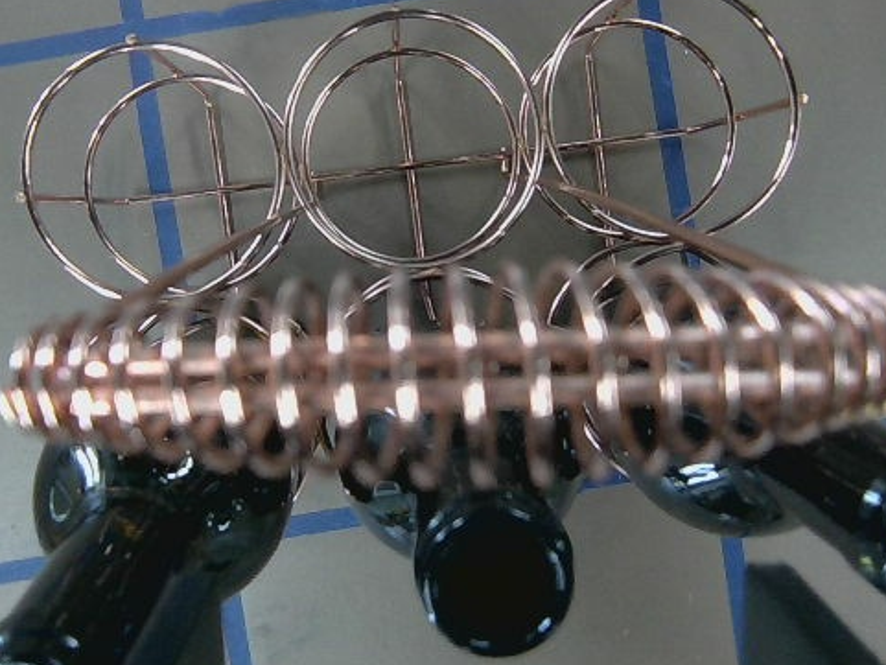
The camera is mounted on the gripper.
**Question:** Please give the horizontal and the vertical move that line up the jaws with the bottle at (489,549).
**Answer:** 0.1 centimeters to the right and 1.3 centimeters up

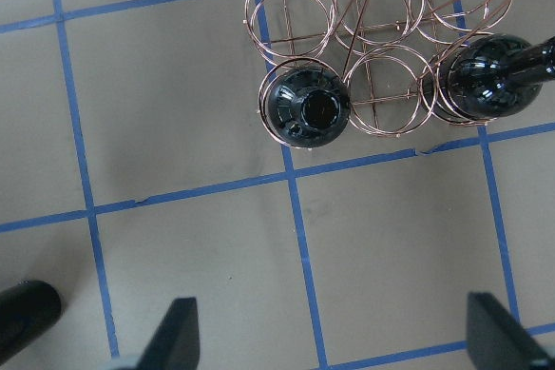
**Question:** Please give the horizontal and the vertical move that line up the jaws with the bottle at (308,99).
(A) 0.5 centimeters to the left and 7.1 centimeters down (B) 0.5 centimeters to the left and 7.1 centimeters up
**Answer:** (B) 0.5 centimeters to the left and 7.1 centimeters up

